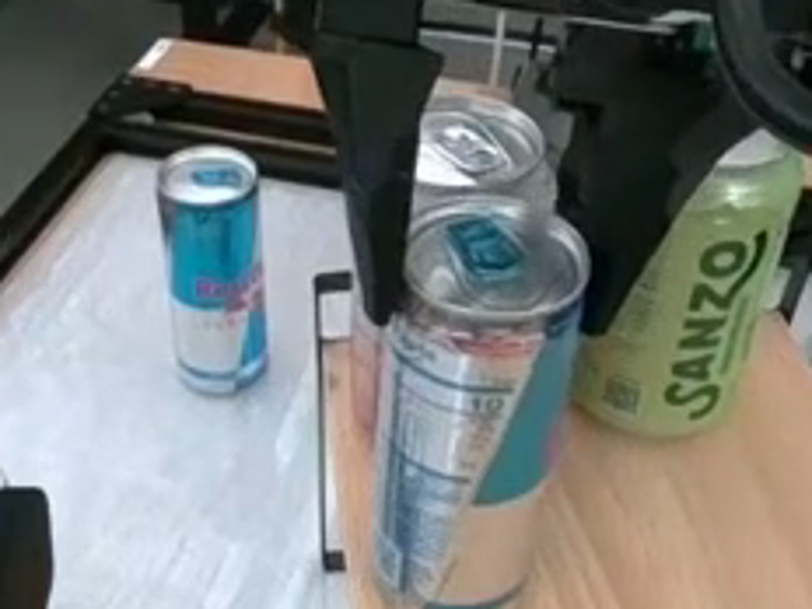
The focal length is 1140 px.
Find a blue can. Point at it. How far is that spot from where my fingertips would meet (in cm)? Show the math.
Where the fingertips would meet: pixel (450, 534), depth ≈ 11.0 cm
Blue can: pixel (215, 264), depth ≈ 58.9 cm
Ahead = object depth − fingertip depth = 58.9 − 11.0 = 47.9 cm
Right of the fingertips ≈ -7.8 cm
Down from the fingertips ≈ -5.7 cm
Total distance = √(ahead² + right² + down²) = √(47.9² + (-7.8)² + (-5.7)²) = 48.9 cm
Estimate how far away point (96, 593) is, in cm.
55.1
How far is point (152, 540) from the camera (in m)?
0.575
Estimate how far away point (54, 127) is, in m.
2.438
